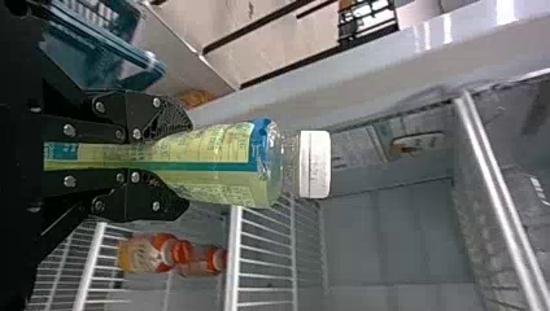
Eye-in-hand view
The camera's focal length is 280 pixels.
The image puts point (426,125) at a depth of 0.379m.
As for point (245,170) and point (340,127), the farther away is point (340,127).
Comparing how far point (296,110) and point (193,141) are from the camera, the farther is point (296,110).
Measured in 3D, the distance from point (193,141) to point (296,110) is 0.212m.
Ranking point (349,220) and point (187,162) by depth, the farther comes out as point (349,220).
